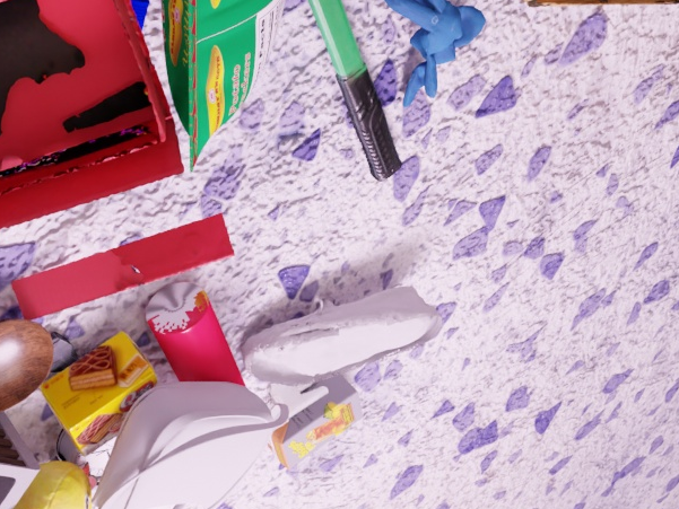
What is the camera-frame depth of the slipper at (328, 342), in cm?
122.5
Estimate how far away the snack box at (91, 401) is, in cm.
106.6
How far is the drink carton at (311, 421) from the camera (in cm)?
133.8
